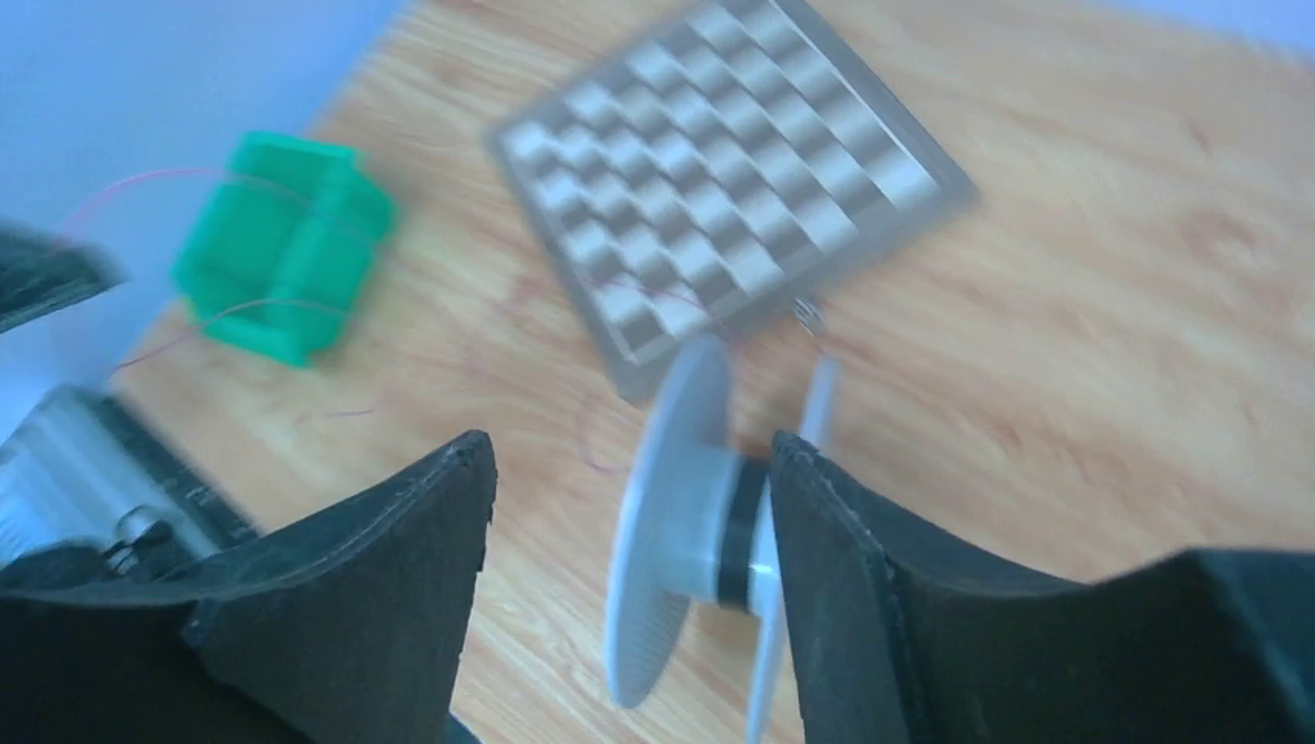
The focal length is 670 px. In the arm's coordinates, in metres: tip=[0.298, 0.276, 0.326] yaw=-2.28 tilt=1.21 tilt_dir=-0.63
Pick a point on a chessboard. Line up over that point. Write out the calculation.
Chessboard: at (723, 169)
Going straight down, the gripper lands at: (727, 524)
Gap right in the picture ≈ -0.005 m
Gap up in the picture ≈ 0.274 m
Picture right, in the arm's axes = (cos(yaw), sin(yaw)) = (cos(-2.28), sin(-2.28)) = (-0.651, -0.759)
Picture up, in the arm's axes = (-sin(yaw), cos(yaw)) = (0.759, -0.651)
Move = gap right * picture right + gap up * picture up = -0.005 * (-0.651, -0.759) + 0.274 * (0.759, -0.651) = (0.211, -0.175) m
Goal = tip + move = (0.298, 0.276) + (0.211, -0.175) = (0.509, 0.101) m
Length of the move = sqrt(0.211^2 + (-0.175)^2) = 0.274 m
Already lined up (within 0.02 m)? 0.274 >= 0.02, so no
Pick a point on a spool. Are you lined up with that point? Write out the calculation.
Spool: at (697, 533)
Going straight down, the gripper lands at: (727, 524)
Gap right in the picture ≈ -0.015 m
Gap up in the picture ≈ -0.005 m
Picture right, in the arm's axes = (cos(yaw), sin(yaw)) = (cos(-2.28), sin(-2.28)) = (-0.651, -0.759)
Picture up, in the arm's axes = (-sin(yaw), cos(yaw)) = (0.759, -0.651)
Move = gap right * picture right + gap up * picture up = -0.015 * (-0.651, -0.759) + (-0.005) * (0.759, -0.651) = (0.006, 0.015) m
Goal = tip + move = (0.298, 0.276) + (0.006, 0.015) = (0.304, 0.291) m
Length of the move = sqrt(0.006^2 + 0.015^2) = 0.016 m
Lined up (within 0.02 m)? 0.016 < 0.02, so yes
